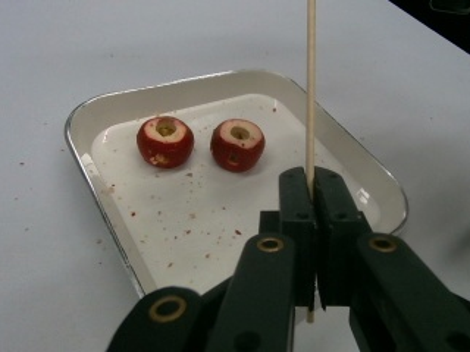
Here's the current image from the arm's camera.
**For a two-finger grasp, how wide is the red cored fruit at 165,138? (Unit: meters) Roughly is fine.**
0.03 m

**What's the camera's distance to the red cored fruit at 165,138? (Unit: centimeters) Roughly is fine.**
16 cm

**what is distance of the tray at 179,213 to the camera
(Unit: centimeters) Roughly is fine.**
16 cm

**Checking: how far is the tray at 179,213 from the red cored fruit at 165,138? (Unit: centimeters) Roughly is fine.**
4 cm

